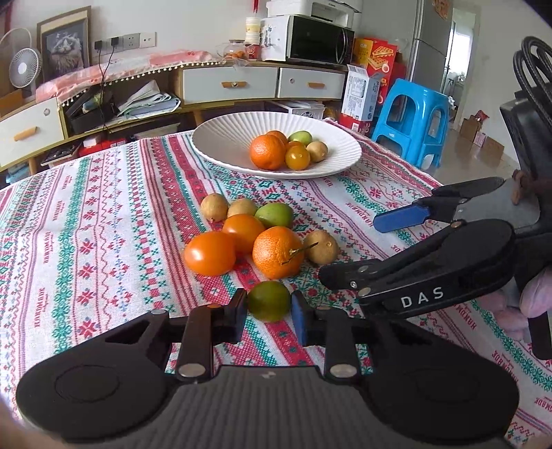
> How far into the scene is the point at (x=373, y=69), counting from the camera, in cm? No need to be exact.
About 123cm
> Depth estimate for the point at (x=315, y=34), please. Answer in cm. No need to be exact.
About 100cm
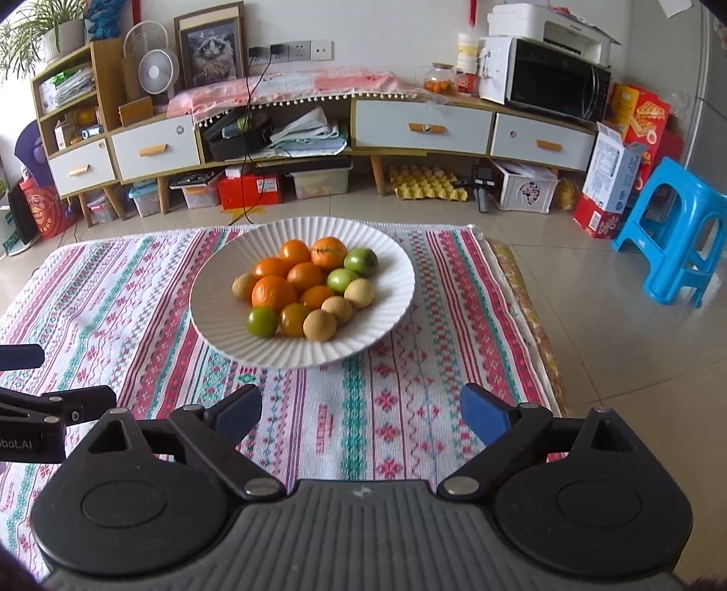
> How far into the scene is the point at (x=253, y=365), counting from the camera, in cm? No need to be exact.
About 23cm
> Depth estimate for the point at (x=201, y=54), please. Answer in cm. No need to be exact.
About 94cm
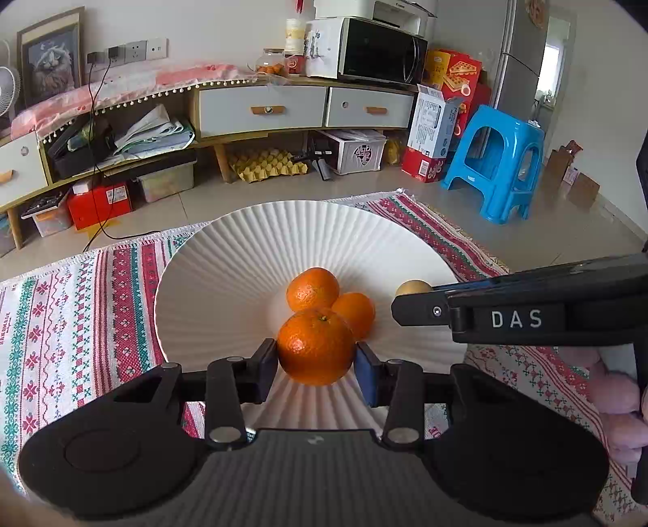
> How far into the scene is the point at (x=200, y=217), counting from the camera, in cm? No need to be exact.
About 91cm
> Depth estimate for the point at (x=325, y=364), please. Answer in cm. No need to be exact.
About 14cm
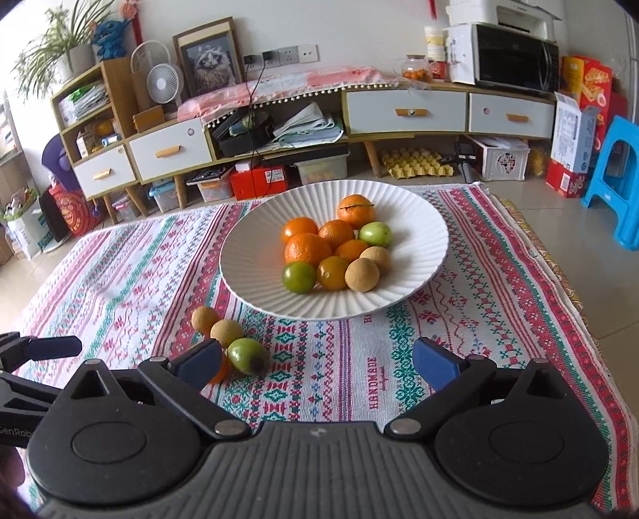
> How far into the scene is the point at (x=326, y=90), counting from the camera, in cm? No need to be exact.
About 94cm
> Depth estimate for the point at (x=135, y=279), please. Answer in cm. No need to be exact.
About 33cm
